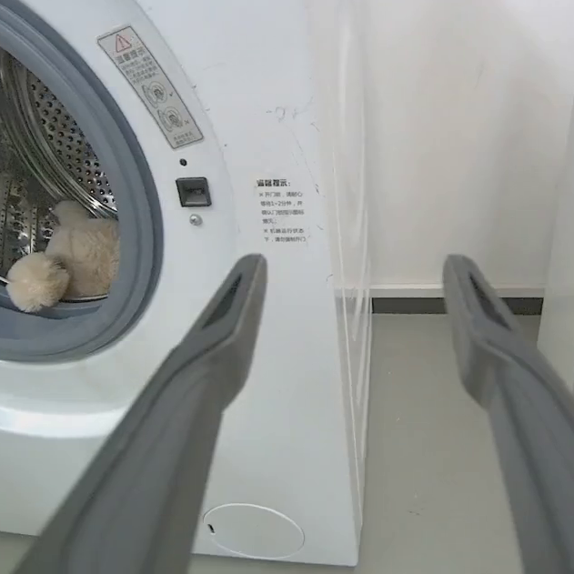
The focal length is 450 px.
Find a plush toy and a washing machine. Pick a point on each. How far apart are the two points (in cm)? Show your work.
Plush toy: pixel (71, 272), depth ≈ 50.1 cm
Washing machine: pixel (55, 81), depth ≈ 28.8 cm
Difference across the image ≈ 18.4 cm
Depth difference = 50.1 − 28.8 = 21.3 cm
Straight-line distance = √(difference across the image² + depth difference²) = √(18.4² + 21.3²) = 28.1 cm
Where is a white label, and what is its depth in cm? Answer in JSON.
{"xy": [119, 43], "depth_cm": 27.8}
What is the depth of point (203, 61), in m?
0.261
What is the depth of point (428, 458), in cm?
65.2
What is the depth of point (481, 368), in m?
0.087
